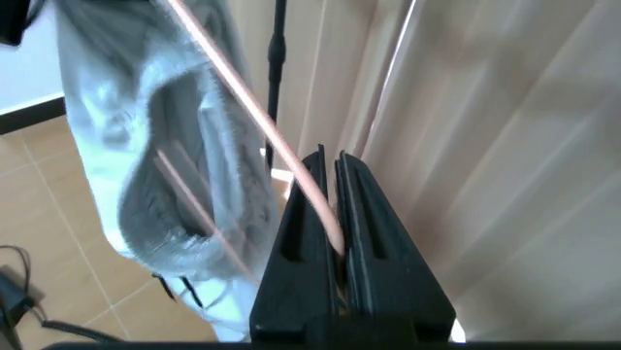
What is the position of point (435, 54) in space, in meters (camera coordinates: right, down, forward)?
(0.265, -0.261, 0.669)

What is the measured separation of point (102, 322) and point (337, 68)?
3.673 ft

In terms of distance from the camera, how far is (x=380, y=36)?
68.8 cm

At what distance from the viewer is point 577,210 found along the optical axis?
63.1cm

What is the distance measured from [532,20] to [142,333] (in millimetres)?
1314

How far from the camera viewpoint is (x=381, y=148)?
909 mm

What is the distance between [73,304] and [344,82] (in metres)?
1.175

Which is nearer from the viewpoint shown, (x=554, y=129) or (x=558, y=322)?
(x=554, y=129)

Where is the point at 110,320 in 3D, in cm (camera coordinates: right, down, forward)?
(-67.5, 47.9, 106.0)

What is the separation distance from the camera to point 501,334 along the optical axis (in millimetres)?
955

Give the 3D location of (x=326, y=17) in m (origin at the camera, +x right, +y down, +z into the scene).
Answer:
(0.041, -0.403, 0.795)

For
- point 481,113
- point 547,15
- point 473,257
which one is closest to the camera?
point 547,15

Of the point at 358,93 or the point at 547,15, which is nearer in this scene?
the point at 547,15

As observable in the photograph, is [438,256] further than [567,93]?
Yes

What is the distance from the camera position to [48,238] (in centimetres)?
122.6

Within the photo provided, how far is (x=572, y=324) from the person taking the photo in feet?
2.526

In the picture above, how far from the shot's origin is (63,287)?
1.115 metres

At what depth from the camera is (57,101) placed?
5.279ft

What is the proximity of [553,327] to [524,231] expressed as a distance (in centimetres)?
29.2

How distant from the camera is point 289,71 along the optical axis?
93.8 cm

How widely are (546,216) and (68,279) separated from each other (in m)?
1.487

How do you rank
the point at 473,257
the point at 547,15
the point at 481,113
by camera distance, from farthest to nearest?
1. the point at 473,257
2. the point at 481,113
3. the point at 547,15

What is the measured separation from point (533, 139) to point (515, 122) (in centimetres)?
4.5
